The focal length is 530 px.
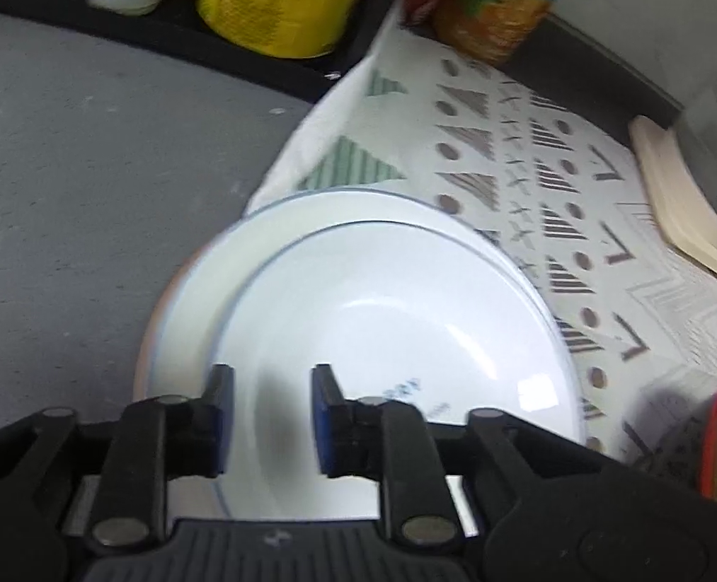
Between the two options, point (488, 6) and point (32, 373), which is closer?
point (32, 373)

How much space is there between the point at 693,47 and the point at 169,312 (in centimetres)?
59.4

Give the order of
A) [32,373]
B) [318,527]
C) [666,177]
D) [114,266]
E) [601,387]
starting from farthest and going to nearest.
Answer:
[666,177] > [601,387] > [114,266] > [32,373] > [318,527]

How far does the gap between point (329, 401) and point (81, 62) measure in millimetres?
268

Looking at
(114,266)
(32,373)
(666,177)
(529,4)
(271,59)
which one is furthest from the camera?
(666,177)

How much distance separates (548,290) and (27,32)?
1.244 ft

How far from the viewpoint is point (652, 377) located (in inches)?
13.84

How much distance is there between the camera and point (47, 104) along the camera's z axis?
9.60 inches

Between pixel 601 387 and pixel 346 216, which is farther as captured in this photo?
pixel 601 387

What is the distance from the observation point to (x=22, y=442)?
0.252 feet

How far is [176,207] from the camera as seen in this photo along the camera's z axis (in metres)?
0.253

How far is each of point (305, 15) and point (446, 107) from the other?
144 millimetres

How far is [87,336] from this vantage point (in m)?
0.210

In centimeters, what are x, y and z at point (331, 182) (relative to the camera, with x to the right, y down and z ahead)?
(-1.5, -6.1, 29.3)

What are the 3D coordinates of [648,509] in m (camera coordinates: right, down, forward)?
(0.044, 0.032, 0.065)

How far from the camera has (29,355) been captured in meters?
0.195

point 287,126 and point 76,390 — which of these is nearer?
point 76,390

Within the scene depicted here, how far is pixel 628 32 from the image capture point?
0.458 m

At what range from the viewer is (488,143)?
0.372 metres

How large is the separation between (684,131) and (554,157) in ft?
0.538

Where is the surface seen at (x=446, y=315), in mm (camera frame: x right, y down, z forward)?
(43, 12, 255)

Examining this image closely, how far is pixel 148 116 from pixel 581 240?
1.030ft

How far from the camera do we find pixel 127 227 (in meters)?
0.238
